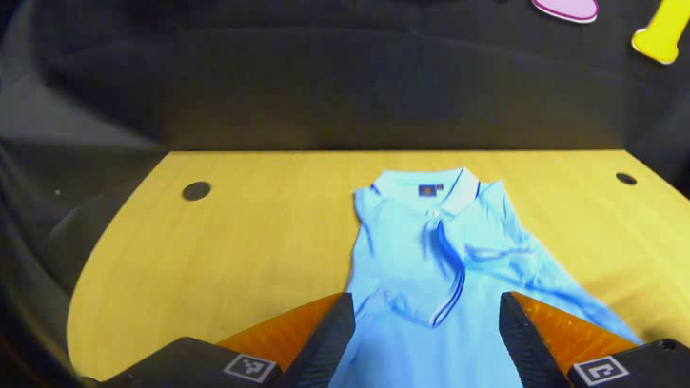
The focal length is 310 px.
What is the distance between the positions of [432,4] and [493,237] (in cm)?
35.0

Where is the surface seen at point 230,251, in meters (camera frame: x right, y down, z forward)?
(-0.145, 0.081, 0.358)

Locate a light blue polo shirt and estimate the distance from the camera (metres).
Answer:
[432,346], 0.240 metres

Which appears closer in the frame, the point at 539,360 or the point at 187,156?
the point at 539,360

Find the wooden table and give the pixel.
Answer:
(242, 242)

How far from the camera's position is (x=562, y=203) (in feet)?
1.281

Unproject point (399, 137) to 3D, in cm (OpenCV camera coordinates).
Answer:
(9.2, -11.2, 52.2)

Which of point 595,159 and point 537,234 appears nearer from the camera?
point 537,234

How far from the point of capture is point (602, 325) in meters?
0.200

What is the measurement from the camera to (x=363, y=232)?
371 millimetres

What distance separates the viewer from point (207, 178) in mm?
488

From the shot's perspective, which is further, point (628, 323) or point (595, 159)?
point (595, 159)

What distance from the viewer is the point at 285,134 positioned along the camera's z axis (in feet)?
1.716

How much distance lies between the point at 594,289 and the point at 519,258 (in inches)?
4.31

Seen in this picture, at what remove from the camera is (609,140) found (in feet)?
1.626

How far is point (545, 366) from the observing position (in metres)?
0.070

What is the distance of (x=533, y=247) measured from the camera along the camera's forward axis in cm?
31.5

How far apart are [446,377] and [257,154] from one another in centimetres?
48.5

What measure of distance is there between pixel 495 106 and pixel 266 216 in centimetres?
41.1
